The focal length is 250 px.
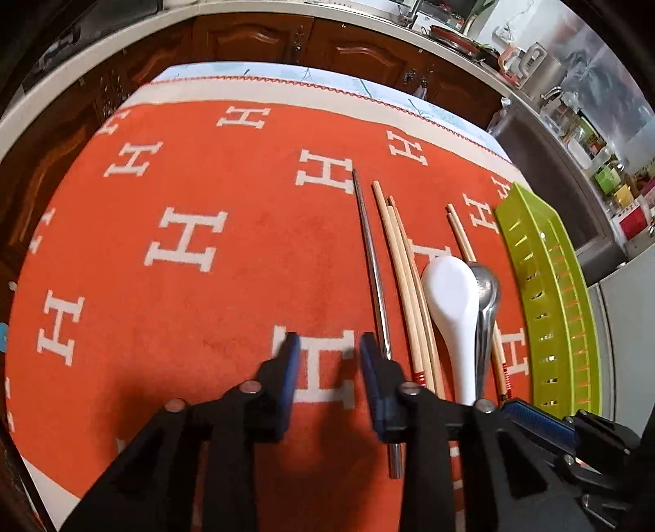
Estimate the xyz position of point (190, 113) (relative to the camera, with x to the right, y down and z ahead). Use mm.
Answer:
(-141, -170, 192)

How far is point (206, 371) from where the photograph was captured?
11.4 centimetres

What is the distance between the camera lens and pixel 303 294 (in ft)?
0.477

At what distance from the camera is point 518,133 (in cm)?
57.5

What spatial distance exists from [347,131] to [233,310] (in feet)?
0.682

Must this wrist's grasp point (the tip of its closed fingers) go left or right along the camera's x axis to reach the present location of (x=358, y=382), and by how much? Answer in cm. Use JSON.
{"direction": "right", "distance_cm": 1.8}

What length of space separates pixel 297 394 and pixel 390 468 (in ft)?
0.239

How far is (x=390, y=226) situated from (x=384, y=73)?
0.748 m

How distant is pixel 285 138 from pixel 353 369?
19.5cm

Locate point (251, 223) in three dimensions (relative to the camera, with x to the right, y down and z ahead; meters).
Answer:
(-0.048, -0.035, 0.156)

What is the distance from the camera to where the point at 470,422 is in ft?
0.209

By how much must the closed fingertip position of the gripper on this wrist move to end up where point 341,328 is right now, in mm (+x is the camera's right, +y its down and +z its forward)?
(9, -6, 12)

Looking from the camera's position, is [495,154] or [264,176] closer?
[264,176]

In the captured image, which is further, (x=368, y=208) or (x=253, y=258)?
(x=368, y=208)

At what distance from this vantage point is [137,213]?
0.449 feet

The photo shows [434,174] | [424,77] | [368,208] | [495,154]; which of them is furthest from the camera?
[424,77]

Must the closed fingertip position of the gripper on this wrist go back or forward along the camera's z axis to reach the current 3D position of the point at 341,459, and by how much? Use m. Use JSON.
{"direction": "back", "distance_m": 0.020}

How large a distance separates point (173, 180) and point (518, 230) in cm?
32.5

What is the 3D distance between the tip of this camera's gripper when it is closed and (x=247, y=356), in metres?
0.042

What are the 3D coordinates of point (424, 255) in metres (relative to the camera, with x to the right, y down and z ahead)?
(0.075, -0.017, 0.182)

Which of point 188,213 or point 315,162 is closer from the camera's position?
point 188,213

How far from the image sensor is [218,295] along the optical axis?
132 mm

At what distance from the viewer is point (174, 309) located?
122 millimetres

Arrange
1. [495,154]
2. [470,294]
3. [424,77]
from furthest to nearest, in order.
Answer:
[424,77]
[495,154]
[470,294]

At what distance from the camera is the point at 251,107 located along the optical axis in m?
0.214

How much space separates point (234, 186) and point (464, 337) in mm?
186

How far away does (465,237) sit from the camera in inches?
7.76
